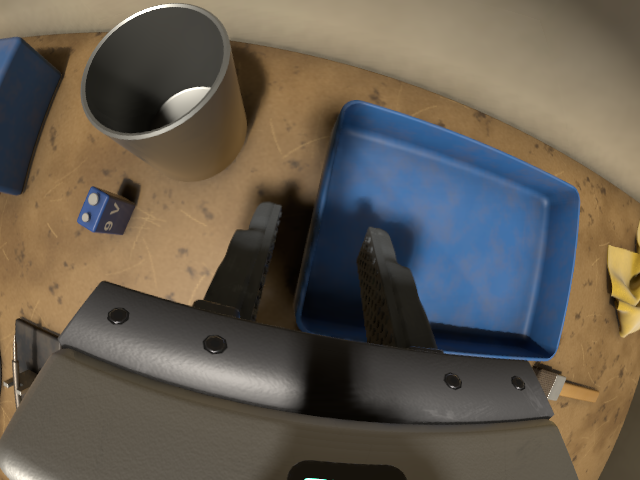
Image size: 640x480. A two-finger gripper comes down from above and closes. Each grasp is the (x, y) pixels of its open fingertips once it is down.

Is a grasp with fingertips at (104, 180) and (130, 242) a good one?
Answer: Yes

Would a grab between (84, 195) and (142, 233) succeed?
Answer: Yes

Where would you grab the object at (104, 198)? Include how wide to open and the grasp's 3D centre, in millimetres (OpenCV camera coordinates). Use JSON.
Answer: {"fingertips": [[98, 177], [128, 252]], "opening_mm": 62, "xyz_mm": [-147, -18, 196]}

